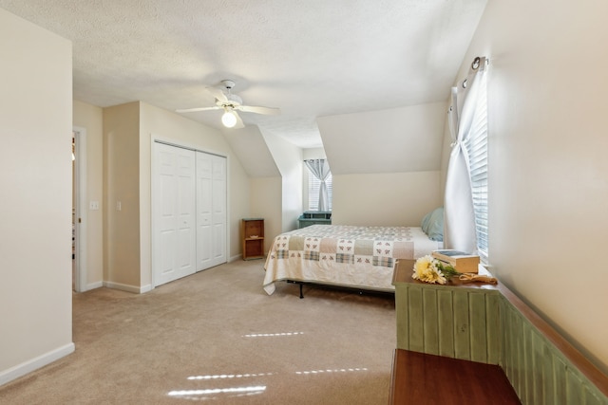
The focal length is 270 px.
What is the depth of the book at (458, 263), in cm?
140.9
